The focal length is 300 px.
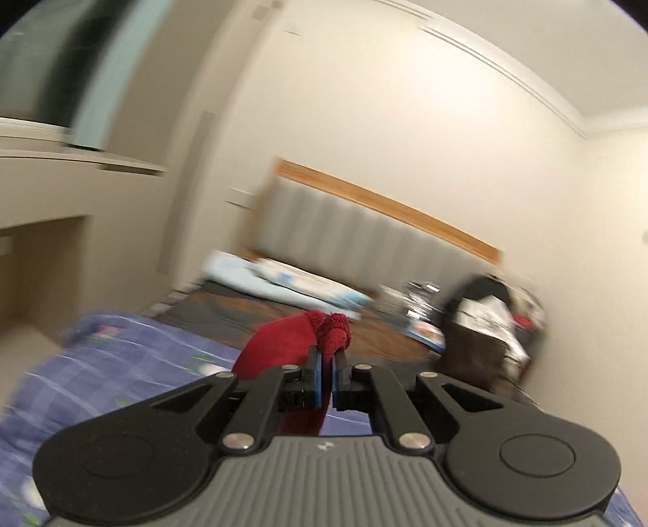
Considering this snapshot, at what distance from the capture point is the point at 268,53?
1.529 metres

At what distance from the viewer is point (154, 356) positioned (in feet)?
1.430

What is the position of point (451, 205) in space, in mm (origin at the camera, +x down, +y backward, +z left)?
(-489, -1752, -791)

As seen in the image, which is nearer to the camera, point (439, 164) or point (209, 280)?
point (209, 280)

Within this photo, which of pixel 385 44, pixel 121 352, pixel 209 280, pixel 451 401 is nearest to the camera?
pixel 451 401

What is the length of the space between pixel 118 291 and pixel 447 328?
4.732ft

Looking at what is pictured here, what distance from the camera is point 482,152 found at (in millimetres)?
1674

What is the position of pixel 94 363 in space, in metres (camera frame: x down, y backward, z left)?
(0.117, -0.328, 0.336)

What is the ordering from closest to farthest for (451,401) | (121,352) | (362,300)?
(451,401), (121,352), (362,300)

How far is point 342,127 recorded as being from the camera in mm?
1655

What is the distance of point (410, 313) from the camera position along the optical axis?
4.920 ft

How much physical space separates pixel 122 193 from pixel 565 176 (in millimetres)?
2815

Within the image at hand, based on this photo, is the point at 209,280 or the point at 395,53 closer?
the point at 209,280

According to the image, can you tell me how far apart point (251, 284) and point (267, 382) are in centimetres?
99.0

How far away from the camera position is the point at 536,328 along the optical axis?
158.9cm

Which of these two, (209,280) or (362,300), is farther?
(362,300)

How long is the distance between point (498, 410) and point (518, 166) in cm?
224.6

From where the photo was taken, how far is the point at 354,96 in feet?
5.281

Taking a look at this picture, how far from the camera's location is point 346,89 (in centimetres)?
159.9

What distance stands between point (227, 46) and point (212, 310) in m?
1.404

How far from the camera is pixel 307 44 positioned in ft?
4.989

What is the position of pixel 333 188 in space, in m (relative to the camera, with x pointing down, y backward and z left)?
(-0.513, -1.587, -0.036)

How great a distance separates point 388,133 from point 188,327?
5.236 feet
